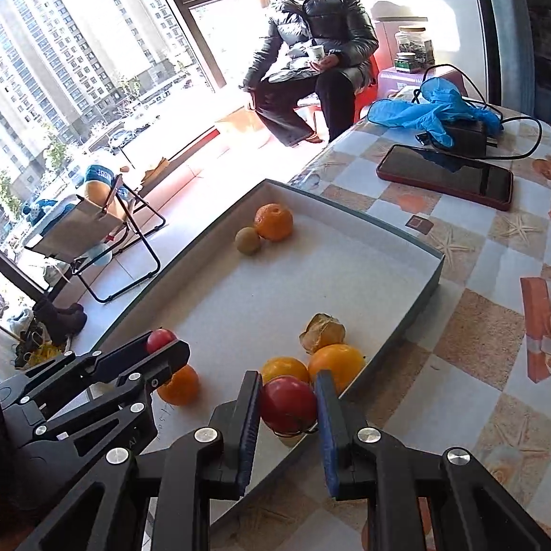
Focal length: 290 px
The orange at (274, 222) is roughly 1.4 inches across.
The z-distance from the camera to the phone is 10.0 inches.
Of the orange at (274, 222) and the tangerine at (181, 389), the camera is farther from the orange.
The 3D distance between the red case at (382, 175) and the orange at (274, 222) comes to 5.7 inches.
